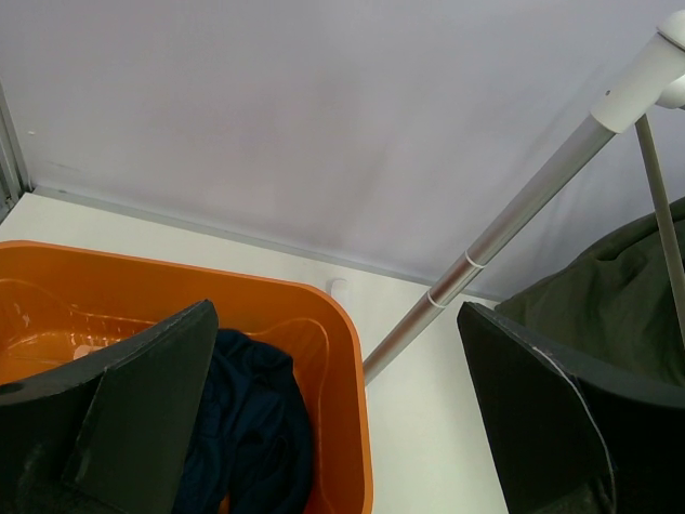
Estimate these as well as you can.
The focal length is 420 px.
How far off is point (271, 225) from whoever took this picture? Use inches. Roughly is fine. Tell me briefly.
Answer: Approximately 27 in.
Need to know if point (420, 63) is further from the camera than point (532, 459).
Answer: Yes.
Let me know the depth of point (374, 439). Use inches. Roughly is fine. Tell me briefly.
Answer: 22 in.
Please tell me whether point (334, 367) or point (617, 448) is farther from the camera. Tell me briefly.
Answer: I'd go with point (334, 367).
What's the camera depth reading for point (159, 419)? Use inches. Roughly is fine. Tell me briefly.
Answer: Close to 4 in.
